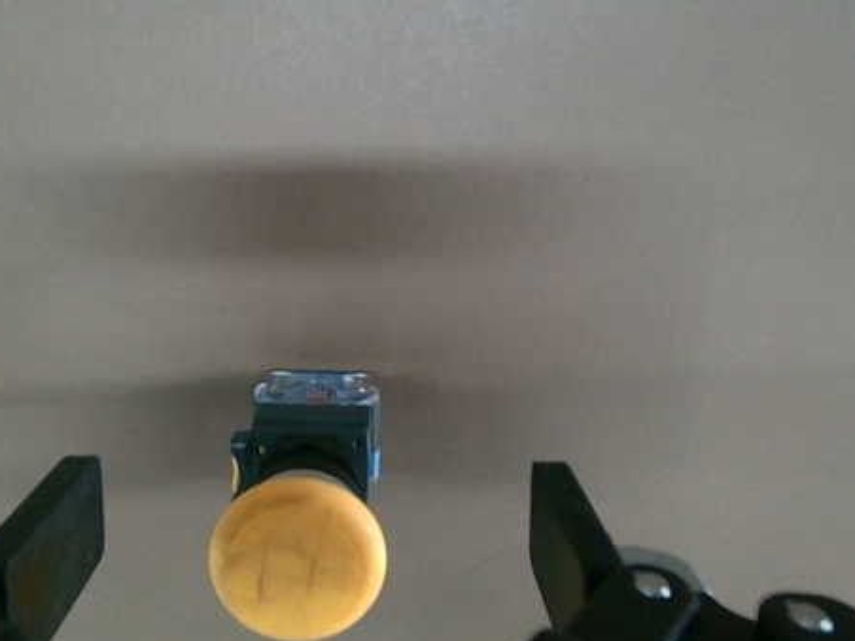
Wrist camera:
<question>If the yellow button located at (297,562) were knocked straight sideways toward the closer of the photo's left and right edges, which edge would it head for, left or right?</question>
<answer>Left</answer>
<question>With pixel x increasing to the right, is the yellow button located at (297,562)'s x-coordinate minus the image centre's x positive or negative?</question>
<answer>Negative</answer>
